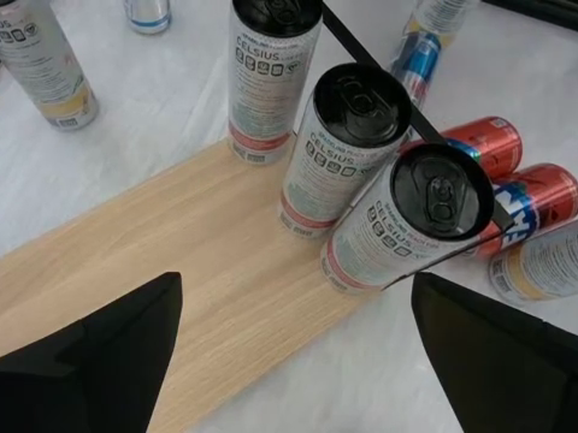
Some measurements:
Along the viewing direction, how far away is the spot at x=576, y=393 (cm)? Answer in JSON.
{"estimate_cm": 6.1}
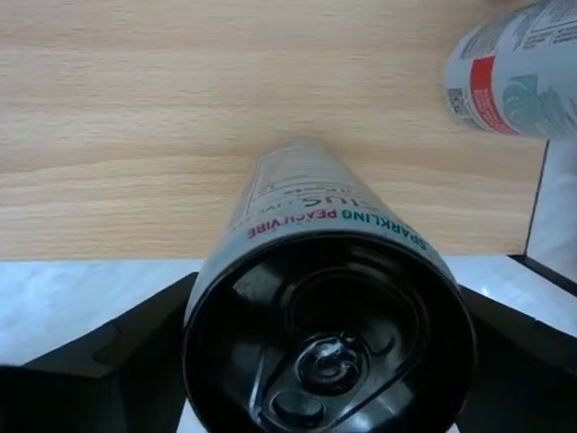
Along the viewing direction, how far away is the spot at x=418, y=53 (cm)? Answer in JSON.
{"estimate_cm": 20.7}
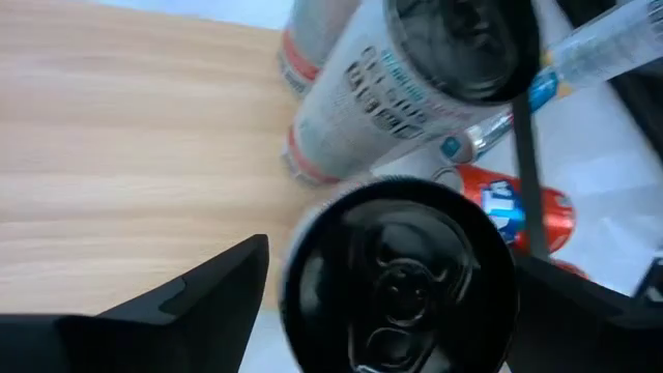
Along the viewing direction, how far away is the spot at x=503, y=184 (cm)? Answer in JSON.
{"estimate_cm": 27.0}
